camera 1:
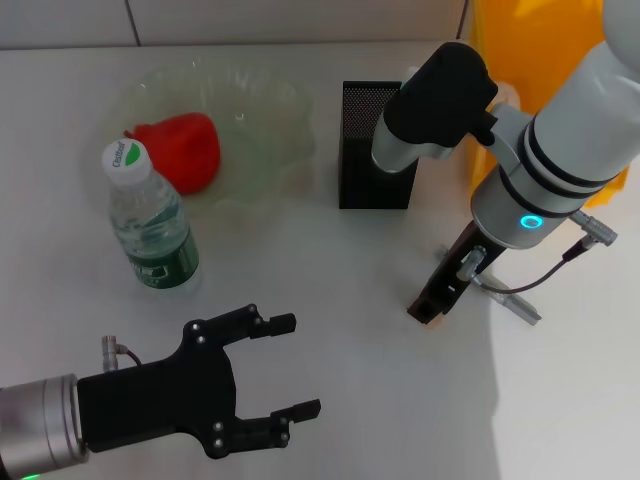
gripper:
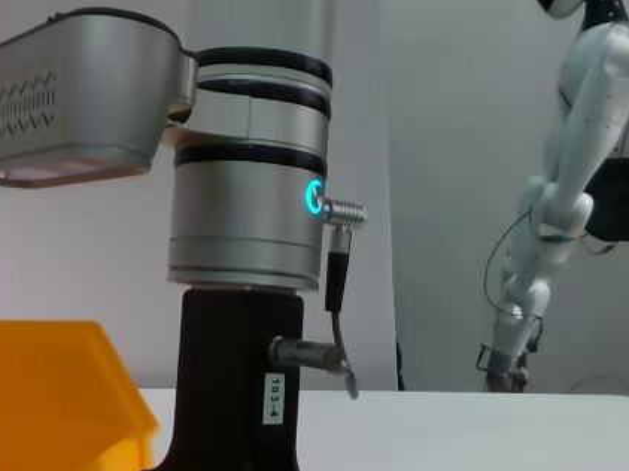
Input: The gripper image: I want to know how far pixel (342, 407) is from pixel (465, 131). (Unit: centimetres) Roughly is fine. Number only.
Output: 179
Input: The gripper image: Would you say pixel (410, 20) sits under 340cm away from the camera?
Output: yes
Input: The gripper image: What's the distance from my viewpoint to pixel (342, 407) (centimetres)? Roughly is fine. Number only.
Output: 74
